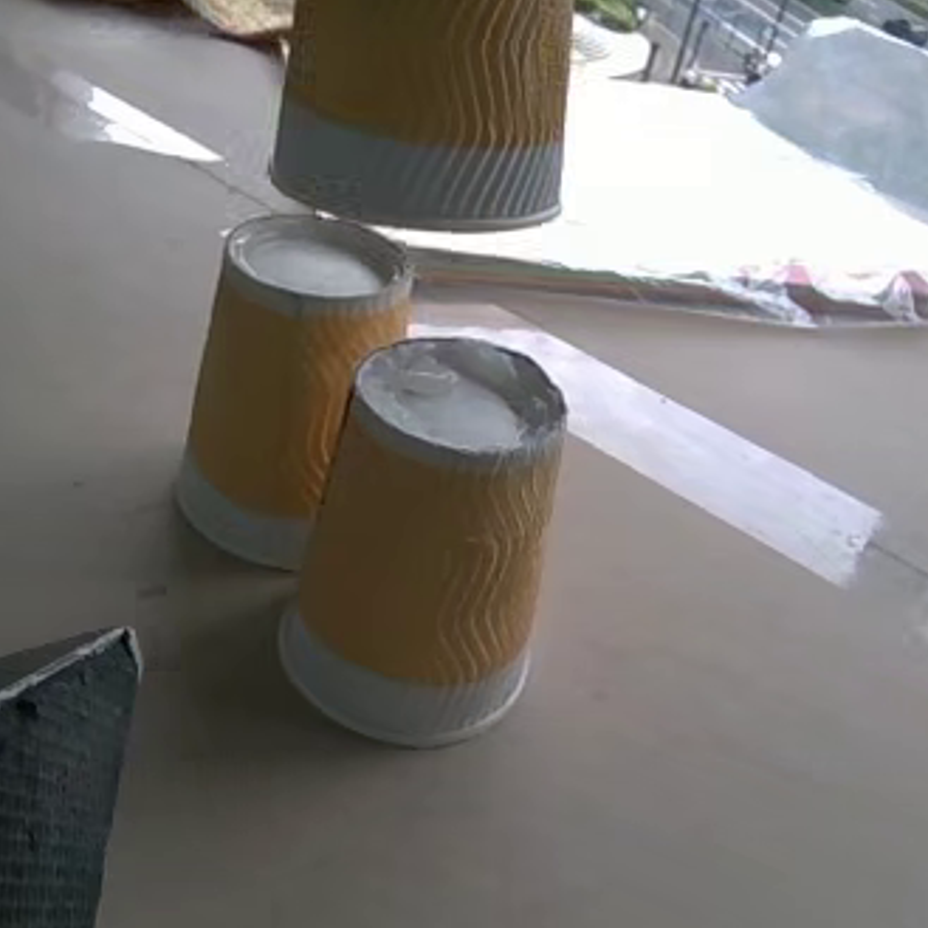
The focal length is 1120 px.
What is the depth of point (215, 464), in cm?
31.7
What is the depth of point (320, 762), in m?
0.27
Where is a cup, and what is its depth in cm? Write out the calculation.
Pixel: (410, 619)
Opposite edges: (378, 736), (494, 347)
Size in the image = sqrt((494 - 378)**2 + (736 - 347)**2) = 406 px
Real size ~ 10.0 cm
Depth = focal length * real size / size in the image = 1120 * 10.0 / 406 = 27.6 cm
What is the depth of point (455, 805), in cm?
26.2
